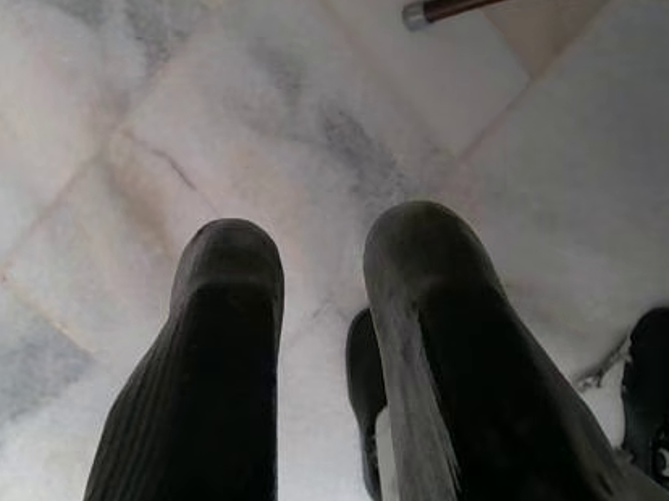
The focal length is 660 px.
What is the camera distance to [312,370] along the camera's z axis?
0.669 m

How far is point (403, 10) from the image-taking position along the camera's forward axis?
26.11 inches

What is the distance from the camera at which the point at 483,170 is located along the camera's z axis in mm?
669

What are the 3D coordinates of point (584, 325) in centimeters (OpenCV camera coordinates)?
(24.7, 7.4, 68.0)

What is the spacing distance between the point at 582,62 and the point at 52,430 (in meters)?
0.657

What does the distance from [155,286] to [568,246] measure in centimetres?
41.7

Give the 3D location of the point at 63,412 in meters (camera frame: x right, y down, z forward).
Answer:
(-0.279, 0.168, 0.662)

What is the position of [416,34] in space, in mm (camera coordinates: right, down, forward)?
(82, -219, 664)

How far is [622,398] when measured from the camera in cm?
68.0

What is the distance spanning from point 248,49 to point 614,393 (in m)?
0.506

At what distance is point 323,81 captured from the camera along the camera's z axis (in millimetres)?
661

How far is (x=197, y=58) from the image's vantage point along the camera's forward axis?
65.5 cm

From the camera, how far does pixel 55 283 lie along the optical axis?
0.658 metres

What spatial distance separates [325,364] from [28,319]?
31.0 centimetres

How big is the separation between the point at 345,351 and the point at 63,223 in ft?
1.039

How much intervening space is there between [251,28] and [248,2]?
0.089ft

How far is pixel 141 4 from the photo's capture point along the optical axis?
65.1 cm

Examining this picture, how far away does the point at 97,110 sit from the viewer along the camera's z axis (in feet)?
2.143
